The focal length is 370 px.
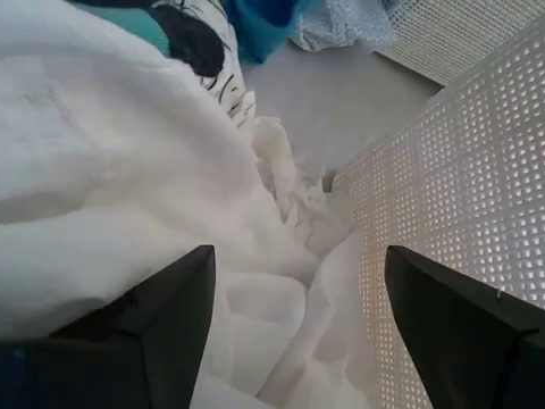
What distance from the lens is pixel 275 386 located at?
0.459 ft

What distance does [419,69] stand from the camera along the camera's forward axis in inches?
15.18

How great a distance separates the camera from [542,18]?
0.15 metres

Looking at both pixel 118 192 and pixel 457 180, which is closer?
pixel 118 192

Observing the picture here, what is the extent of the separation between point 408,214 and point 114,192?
6.12 inches

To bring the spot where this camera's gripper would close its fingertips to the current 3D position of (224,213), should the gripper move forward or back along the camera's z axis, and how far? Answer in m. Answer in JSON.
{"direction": "forward", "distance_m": 0.037}

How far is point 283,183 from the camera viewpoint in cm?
20.9

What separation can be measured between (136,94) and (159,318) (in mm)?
68

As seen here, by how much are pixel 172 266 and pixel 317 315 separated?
0.269 feet

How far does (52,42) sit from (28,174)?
3.2 centimetres

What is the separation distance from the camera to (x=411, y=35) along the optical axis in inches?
13.33

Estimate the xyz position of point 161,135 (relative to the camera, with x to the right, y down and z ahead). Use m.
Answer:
(-0.035, -0.022, 0.115)

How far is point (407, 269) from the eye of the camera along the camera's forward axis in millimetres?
92

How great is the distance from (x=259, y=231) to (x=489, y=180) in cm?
10.3

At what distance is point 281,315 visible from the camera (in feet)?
0.48

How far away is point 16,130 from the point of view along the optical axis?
0.09 meters

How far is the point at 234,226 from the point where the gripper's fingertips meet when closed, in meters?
0.05

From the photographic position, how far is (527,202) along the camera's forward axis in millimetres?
142

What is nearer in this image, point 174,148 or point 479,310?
point 479,310

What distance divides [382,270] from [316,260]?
0.177 feet

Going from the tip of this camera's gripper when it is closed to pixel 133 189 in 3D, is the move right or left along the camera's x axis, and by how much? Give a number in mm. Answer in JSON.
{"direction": "left", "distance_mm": 50}

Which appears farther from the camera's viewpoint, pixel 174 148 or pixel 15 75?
pixel 174 148

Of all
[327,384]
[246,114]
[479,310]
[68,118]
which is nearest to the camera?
[479,310]

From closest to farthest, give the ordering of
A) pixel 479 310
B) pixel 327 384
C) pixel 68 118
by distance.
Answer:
pixel 479 310
pixel 68 118
pixel 327 384

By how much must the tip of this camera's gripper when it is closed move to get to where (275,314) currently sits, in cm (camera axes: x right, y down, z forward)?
(-0.8, 2.4, 3.6)

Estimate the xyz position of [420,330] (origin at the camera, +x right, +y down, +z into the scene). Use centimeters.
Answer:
(3.5, 3.0, 8.7)

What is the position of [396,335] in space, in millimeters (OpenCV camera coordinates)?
(66, 70, 196)
